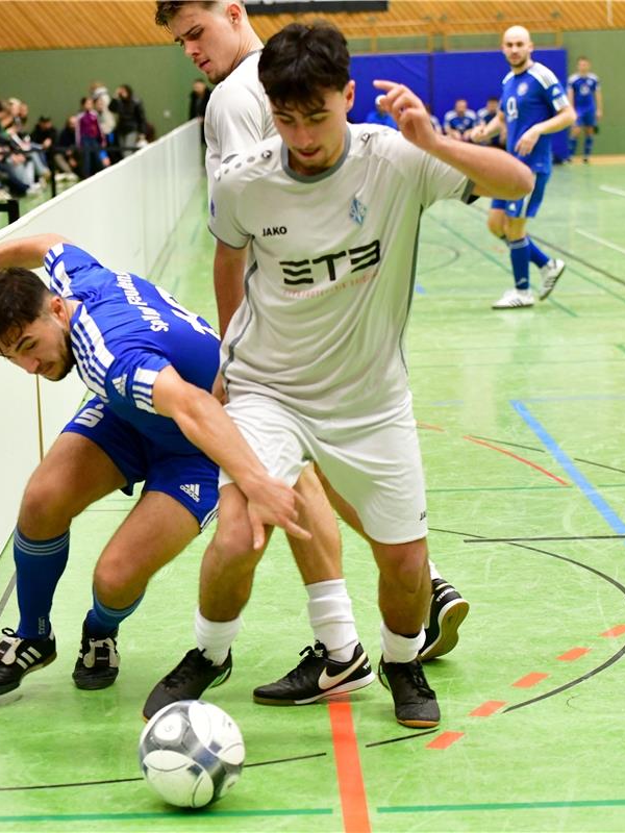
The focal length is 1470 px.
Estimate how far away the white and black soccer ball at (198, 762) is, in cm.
368.4
